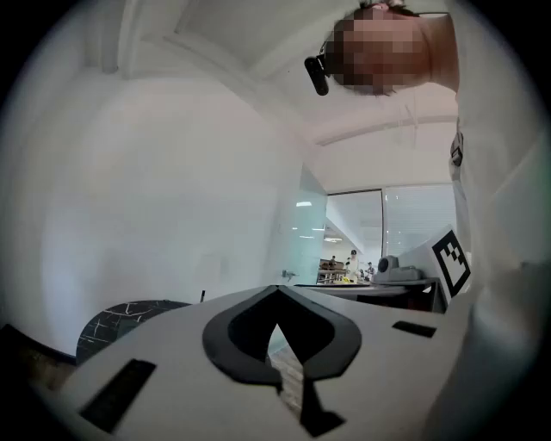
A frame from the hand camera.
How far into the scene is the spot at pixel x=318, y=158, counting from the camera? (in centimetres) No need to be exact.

It's about 227cm away.

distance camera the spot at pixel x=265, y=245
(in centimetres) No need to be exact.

That's 120cm.

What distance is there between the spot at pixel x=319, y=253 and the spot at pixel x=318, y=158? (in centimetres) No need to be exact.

About 174cm.

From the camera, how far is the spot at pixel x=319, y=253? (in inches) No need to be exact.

Estimated at 72in.

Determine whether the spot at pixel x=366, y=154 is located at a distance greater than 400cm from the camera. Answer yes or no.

No.

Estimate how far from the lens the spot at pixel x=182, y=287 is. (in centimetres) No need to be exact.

Somewhere near 69cm.

